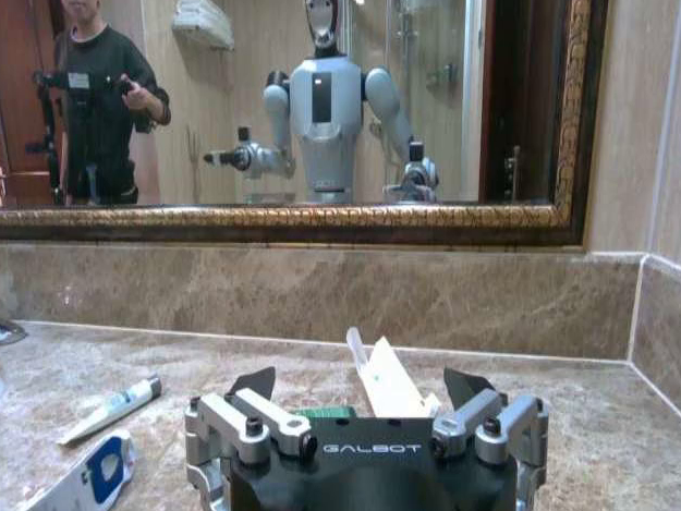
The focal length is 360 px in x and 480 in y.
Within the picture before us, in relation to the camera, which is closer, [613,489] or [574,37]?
[613,489]

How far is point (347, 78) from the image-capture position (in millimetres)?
1345

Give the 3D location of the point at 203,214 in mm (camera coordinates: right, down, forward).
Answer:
(-231, -52, 598)

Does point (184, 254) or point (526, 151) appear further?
point (526, 151)

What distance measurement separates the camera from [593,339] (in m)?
0.514

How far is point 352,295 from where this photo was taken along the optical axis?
1.921 ft

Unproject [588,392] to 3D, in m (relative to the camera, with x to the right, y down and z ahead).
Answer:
(0.322, 0.134, 0.455)

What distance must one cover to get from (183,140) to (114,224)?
204.2 cm

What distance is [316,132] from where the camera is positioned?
1335 millimetres

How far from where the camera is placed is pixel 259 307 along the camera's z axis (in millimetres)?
622

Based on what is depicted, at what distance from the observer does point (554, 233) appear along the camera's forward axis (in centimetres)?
50.5

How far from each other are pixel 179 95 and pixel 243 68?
0.622 metres

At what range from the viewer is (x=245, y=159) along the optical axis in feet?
3.966

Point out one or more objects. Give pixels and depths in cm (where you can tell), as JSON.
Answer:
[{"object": "white-and-green tube", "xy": [123, 403], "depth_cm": 45.2}, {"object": "tiny green packet", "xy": [323, 411]}, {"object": "white folded wrapper", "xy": [382, 376], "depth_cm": 46.3}]

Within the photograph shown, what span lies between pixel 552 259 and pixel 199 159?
99.01 inches

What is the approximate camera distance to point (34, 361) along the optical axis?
58.9 cm

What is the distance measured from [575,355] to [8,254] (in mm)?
1046

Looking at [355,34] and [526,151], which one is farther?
[355,34]
